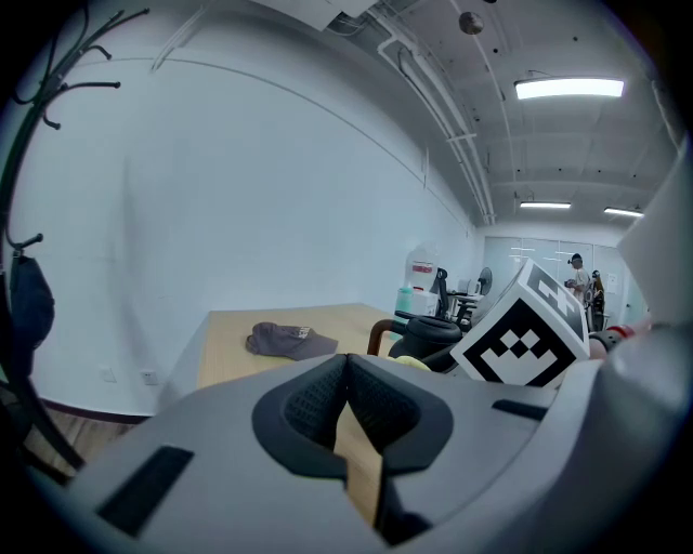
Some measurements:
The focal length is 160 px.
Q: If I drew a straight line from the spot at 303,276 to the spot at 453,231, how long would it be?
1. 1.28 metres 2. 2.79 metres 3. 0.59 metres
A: 2. 2.79 metres
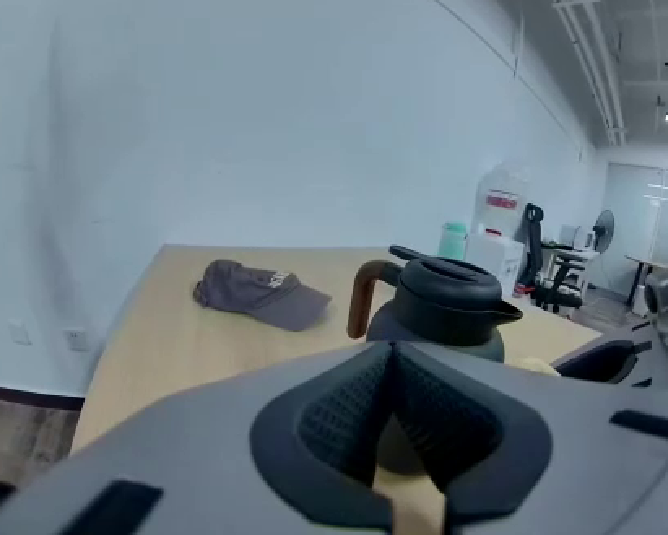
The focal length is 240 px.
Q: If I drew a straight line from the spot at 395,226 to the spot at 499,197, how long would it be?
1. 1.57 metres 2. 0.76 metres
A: 2. 0.76 metres
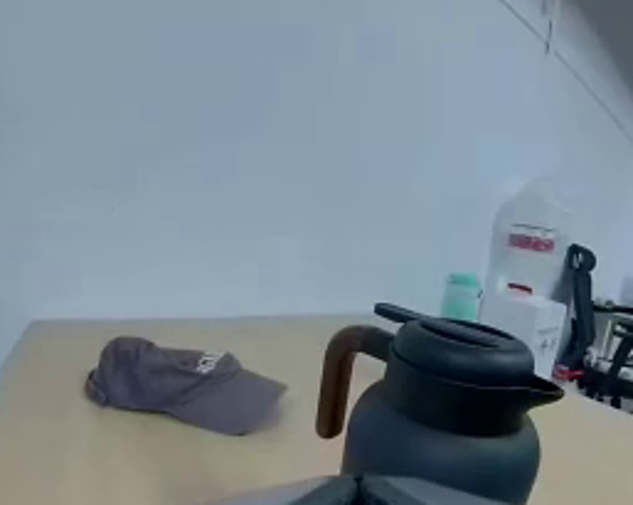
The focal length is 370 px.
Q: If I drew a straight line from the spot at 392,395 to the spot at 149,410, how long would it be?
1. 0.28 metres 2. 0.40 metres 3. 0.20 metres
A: 2. 0.40 metres
